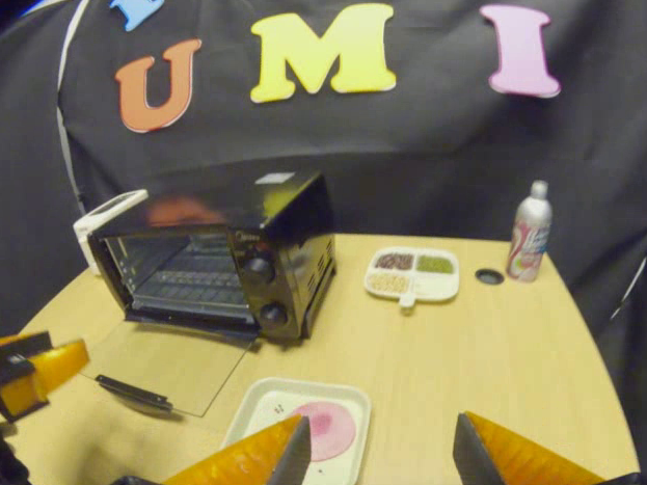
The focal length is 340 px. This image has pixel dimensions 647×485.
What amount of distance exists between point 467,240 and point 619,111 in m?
0.534

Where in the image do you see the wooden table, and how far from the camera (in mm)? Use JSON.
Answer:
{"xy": [501, 369], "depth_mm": 338}

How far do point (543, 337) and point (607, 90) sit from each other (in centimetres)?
64.7

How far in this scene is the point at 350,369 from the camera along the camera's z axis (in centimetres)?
38.6

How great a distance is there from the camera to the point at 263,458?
0.317 feet

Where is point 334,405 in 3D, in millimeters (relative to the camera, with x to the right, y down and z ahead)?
(7, 206, 331)

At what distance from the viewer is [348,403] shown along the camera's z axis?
334mm

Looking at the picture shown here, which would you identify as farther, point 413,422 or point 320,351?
point 320,351

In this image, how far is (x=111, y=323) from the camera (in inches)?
21.66

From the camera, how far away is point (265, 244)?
36.7 centimetres

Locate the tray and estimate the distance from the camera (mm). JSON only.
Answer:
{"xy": [277, 409], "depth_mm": 338}

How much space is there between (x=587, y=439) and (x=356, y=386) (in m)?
0.290

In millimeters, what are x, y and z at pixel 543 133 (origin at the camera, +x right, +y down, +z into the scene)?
(454, -294, 567)

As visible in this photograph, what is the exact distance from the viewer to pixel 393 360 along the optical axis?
15.28 inches

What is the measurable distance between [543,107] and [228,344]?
2.601 feet

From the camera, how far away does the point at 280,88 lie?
691 millimetres

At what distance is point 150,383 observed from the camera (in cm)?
39.6

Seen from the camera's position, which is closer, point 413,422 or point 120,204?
point 413,422

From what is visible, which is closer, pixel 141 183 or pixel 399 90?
pixel 399 90

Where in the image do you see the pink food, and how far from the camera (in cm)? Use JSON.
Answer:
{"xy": [326, 428], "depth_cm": 30.3}
